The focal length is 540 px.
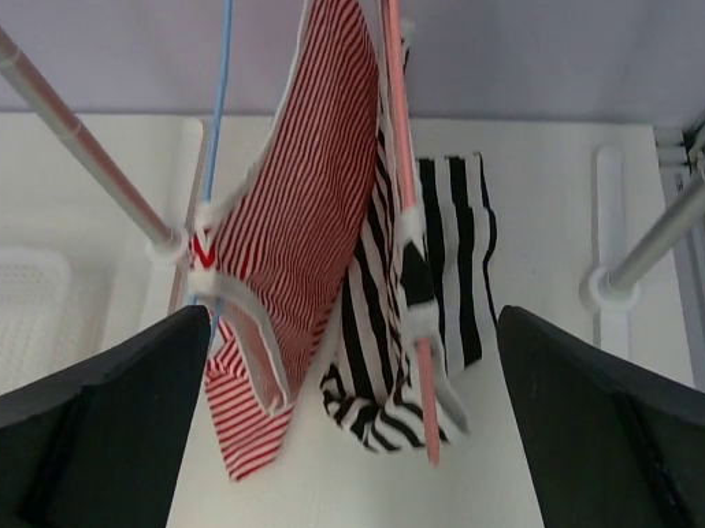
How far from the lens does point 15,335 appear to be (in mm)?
639

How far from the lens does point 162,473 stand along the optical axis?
0.384 feet

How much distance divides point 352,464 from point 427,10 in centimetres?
47.7

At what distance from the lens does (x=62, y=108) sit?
0.410m

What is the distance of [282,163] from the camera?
1.112 ft

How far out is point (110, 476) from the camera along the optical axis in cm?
9.2

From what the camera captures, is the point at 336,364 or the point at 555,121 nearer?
the point at 336,364

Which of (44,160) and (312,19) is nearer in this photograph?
(312,19)

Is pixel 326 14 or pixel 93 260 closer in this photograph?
pixel 326 14

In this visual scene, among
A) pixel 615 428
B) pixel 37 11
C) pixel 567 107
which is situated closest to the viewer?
pixel 615 428

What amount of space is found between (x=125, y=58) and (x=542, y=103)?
0.526 metres

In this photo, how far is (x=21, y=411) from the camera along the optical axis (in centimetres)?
7.8

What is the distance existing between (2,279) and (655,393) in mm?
677

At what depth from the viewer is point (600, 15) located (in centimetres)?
53.5

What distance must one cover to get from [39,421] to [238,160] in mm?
664

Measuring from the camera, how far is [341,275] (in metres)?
0.553

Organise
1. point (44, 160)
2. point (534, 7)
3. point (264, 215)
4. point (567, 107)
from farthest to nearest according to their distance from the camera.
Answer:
point (44, 160) > point (567, 107) > point (534, 7) > point (264, 215)

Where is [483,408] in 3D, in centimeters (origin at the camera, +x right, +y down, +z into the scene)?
(13.8, 15.1, 56.5)

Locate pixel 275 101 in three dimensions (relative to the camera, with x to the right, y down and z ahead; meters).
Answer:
(-0.103, -0.218, 0.712)

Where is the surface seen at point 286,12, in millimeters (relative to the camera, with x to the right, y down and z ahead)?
(-71, -270, 566)

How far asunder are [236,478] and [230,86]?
1.543ft

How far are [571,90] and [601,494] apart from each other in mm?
648

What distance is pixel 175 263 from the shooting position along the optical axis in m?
0.639
